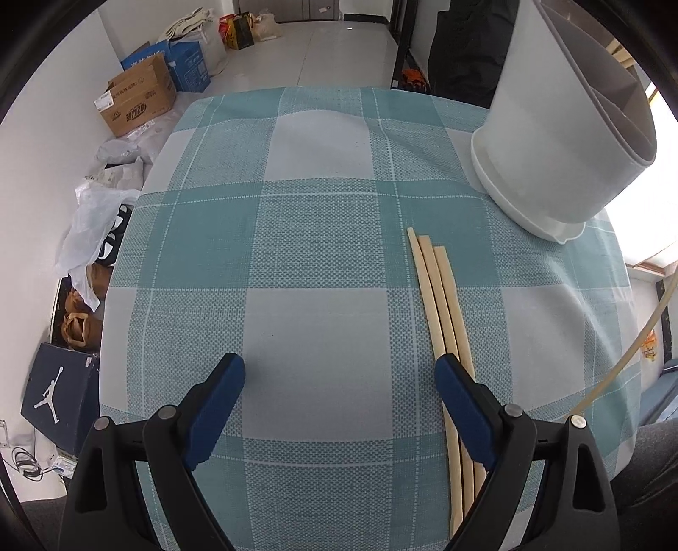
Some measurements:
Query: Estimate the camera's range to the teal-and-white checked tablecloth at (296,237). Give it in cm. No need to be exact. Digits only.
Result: 14
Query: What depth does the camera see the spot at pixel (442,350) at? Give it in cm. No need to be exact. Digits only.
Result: 12
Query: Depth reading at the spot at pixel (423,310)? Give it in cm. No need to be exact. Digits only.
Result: 13
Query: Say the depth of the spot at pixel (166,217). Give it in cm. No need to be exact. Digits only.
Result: 14
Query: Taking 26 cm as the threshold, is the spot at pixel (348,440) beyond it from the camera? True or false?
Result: False
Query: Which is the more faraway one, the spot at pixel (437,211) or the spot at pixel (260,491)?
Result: spot at pixel (437,211)
